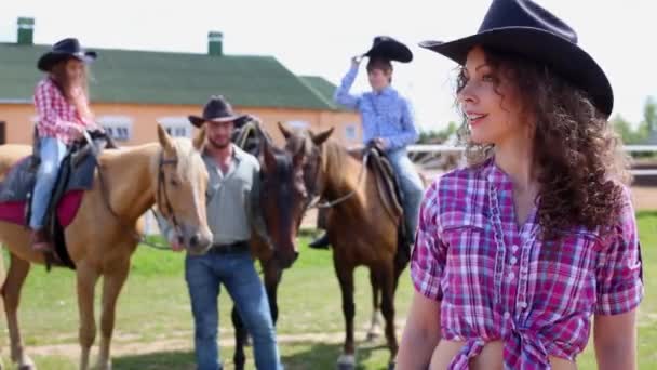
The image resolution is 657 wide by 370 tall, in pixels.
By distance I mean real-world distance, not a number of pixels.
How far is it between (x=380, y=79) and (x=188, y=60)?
25.6 meters

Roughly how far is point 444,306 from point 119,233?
14.9ft

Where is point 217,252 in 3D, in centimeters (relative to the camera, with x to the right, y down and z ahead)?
(-68, 42, 525)

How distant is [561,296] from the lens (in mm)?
1949

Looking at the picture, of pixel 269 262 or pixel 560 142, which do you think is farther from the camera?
pixel 269 262

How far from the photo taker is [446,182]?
82.9 inches

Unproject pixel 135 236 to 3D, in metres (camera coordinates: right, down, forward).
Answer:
(-1.44, 0.38, 6.38)

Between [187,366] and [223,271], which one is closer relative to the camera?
[223,271]

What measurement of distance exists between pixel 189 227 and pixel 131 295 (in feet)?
20.6

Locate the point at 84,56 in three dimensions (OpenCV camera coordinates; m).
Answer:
(-1.88, -0.99, 6.57)

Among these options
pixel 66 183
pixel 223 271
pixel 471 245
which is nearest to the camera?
pixel 471 245

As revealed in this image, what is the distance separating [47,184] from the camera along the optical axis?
6.37 metres

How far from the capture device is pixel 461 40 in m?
2.08

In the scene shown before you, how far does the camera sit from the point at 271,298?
687 centimetres

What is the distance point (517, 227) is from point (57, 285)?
10856 millimetres

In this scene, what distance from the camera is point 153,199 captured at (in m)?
6.15

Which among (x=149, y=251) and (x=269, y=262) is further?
(x=149, y=251)

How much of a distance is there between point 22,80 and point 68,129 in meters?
22.5

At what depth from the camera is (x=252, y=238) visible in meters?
6.37

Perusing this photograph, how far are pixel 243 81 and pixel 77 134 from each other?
985 inches

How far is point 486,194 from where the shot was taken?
6.74 feet

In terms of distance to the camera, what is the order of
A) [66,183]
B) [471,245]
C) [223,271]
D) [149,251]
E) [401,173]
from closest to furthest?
[471,245] → [223,271] → [66,183] → [401,173] → [149,251]

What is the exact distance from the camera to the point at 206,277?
5.21m
